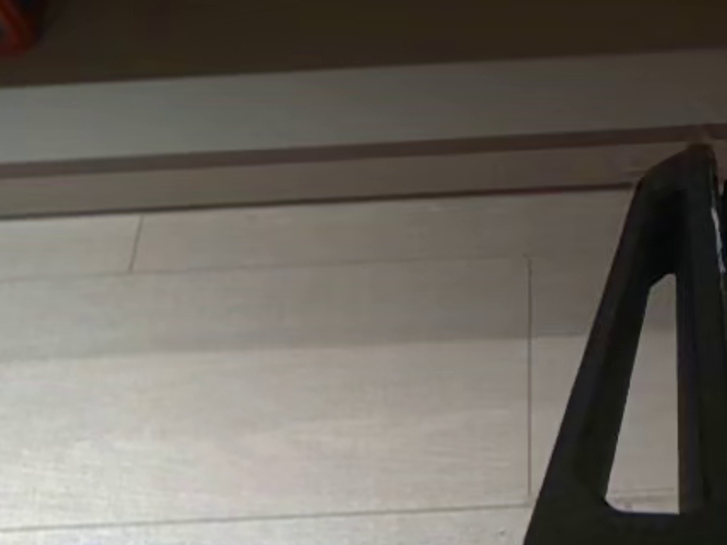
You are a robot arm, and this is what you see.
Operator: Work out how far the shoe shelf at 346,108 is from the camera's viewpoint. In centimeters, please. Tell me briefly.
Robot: The depth of the shoe shelf at 346,108 is 84.1 cm.
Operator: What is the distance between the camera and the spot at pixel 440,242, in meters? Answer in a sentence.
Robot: Relative to the camera, the spot at pixel 440,242 sits at a depth of 0.851 m.
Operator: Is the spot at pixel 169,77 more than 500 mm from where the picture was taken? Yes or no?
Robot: Yes
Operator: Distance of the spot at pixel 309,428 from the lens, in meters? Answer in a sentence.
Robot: From the lens, the spot at pixel 309,428 is about 0.800 m away.
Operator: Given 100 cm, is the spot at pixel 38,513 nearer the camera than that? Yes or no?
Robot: Yes
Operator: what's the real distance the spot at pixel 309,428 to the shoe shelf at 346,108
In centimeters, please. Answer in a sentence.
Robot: The distance of the spot at pixel 309,428 from the shoe shelf at 346,108 is about 23.4 cm.
